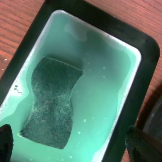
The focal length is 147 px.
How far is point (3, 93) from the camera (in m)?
0.208
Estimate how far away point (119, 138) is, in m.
0.219
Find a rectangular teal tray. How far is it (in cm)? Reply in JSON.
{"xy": [131, 58], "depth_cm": 24.7}
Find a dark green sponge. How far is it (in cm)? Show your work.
Position in the image: (52, 101)
Opposite edges: (43, 144), (60, 61)
Apparent size = sqrt((60 - 43)**2 + (144 - 61)**2) = 85 px
Actual size ~ 11.0 cm
Distance from the camera = focal length * actual size / apparent size = 147 * 11.0 / 85 = 19.0 cm
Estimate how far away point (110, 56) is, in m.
0.243
